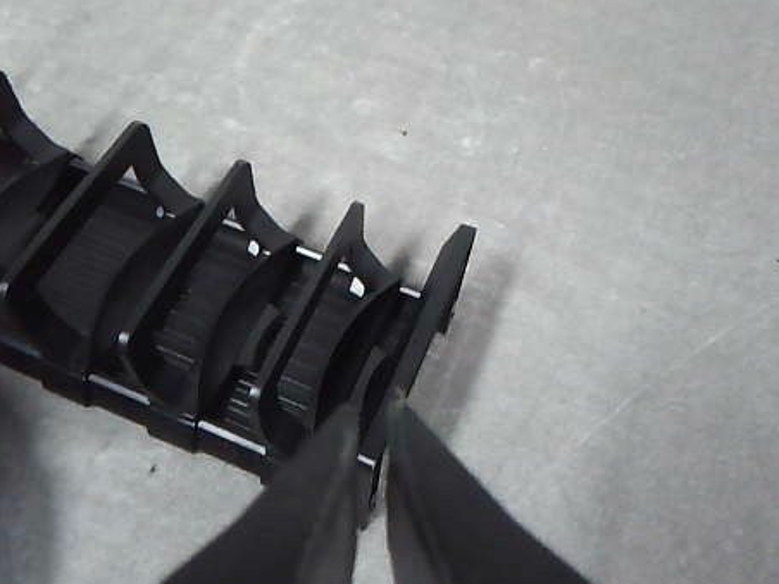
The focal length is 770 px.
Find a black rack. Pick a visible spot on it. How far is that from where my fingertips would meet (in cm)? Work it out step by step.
Where the fingertips would meet: pixel (376, 430), depth ≈ 12.3 cm
Black rack: pixel (168, 307), depth ≈ 32.4 cm
Ahead = object depth - fingertip depth = 32.4 - 12.3 = 20.1 cm
Right of the fingertips ≈ -8.5 cm
Down from the fingertips ≈ -0.3 cm
Total distance = √(ahead² + right² + down²) = √(20.1² + (-8.5)² + (-0.3)²) = 21.8 cm
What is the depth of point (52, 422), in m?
0.359
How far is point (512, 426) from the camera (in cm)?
37.1
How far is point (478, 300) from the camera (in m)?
0.409
